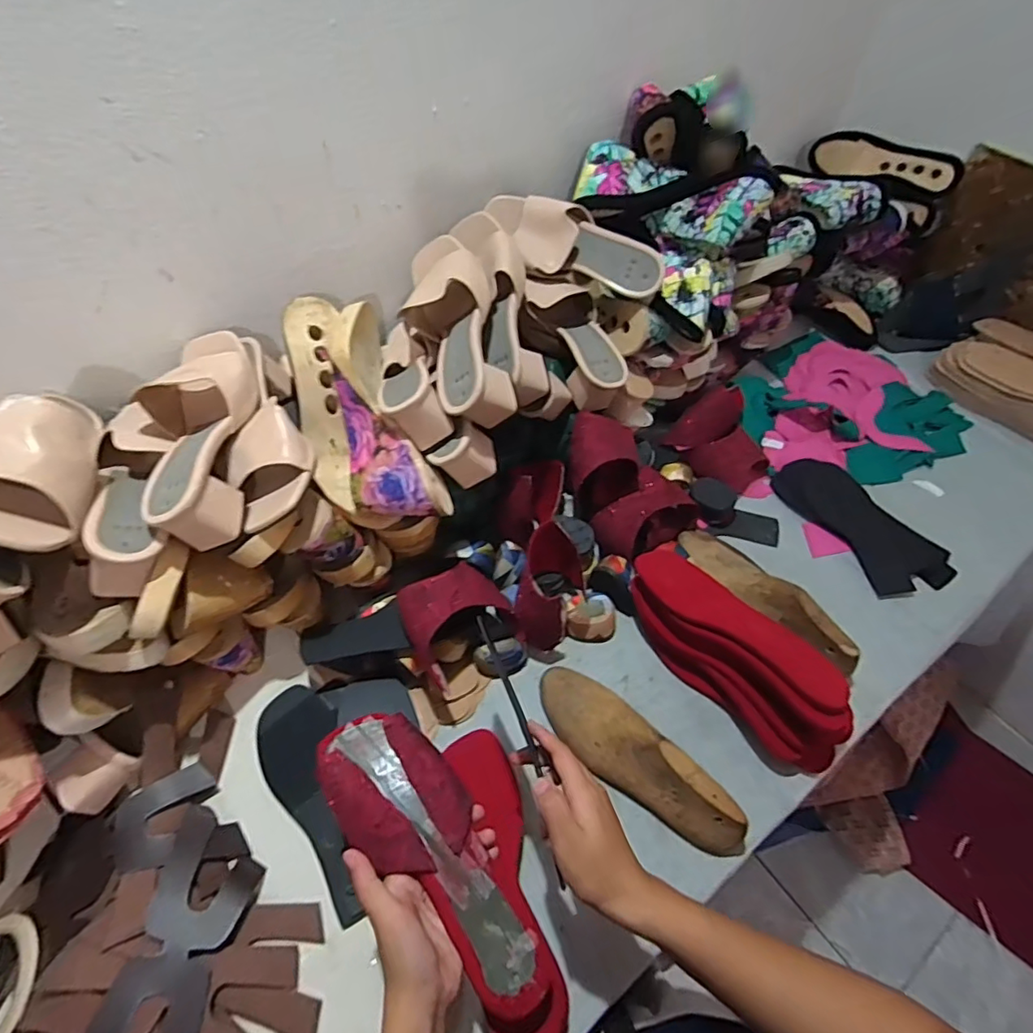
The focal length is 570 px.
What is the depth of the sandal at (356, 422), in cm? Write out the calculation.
Endpoints: (306, 295), (396, 517)
Physical size ≈ 24.9 cm
Apparent size = √((396 - 306)² + (517 - 295)²) = 240 px
Distance = focal length · physical size / apparent size = 570 · 24.9 / 240 = 59.1 cm
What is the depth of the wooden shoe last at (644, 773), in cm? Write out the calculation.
Endpoints: (540, 678), (743, 852)
Physical size ≈ 26.6 cm
Apparent size = √((743 - 540)² + (852 - 678)²) = 267 px
Distance = focal length · physical size / apparent size = 570 · 26.6 / 267 = 56.8 cm
